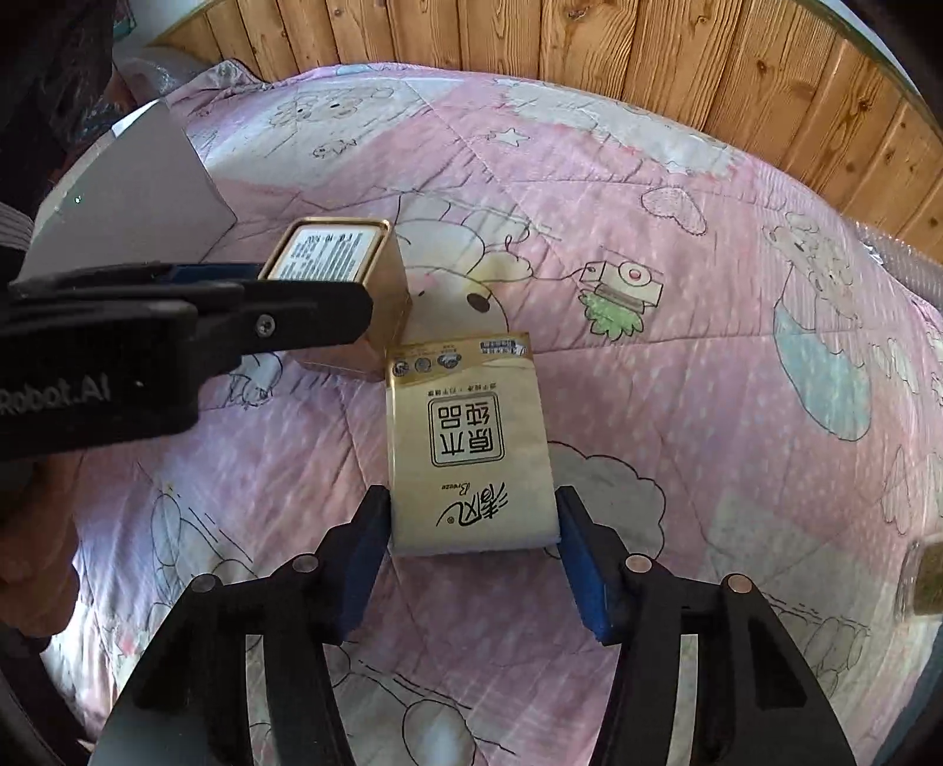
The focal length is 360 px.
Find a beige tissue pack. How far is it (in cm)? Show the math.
Position in the image: (466, 437)
Edges: (462, 339), (476, 550)
Size in pixels = sqrt((476 - 462)^2 + (550 - 339)^2) = 211 px
True size: about 6.9 cm
Depth = focal length * true size / size in pixels = 360 * 6.9 / 211 = 11.8 cm
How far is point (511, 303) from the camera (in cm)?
16.1
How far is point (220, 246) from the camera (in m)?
0.194
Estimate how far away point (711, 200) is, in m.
0.189
